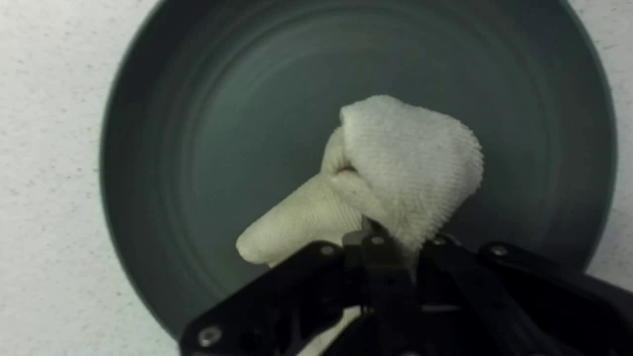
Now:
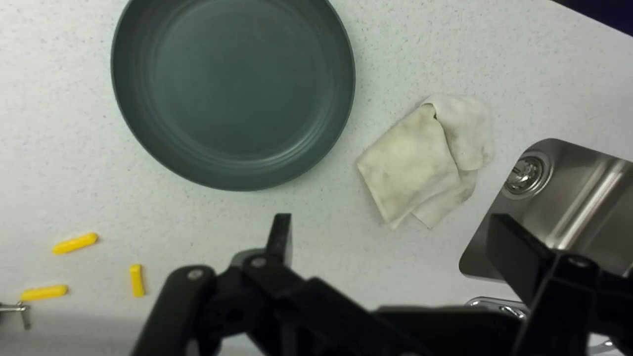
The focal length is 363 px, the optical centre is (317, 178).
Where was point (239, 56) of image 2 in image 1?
[322, 137]
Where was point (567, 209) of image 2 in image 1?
out of view
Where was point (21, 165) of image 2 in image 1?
out of view
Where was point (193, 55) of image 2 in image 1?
[240, 156]
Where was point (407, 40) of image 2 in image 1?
out of view
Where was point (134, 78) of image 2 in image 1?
[149, 220]
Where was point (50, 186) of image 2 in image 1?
out of view
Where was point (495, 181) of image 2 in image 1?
out of view
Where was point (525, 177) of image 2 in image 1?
out of view
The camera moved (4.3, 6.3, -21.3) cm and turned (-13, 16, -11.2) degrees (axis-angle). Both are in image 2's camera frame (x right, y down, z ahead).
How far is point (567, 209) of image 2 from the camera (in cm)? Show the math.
Match in image 1: out of view, so can't triangulate
Estimated depth ≈ 65.2 cm
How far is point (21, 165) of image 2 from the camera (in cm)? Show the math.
Match in image 1: out of view, so can't triangulate
Estimated depth ≈ 42.6 cm
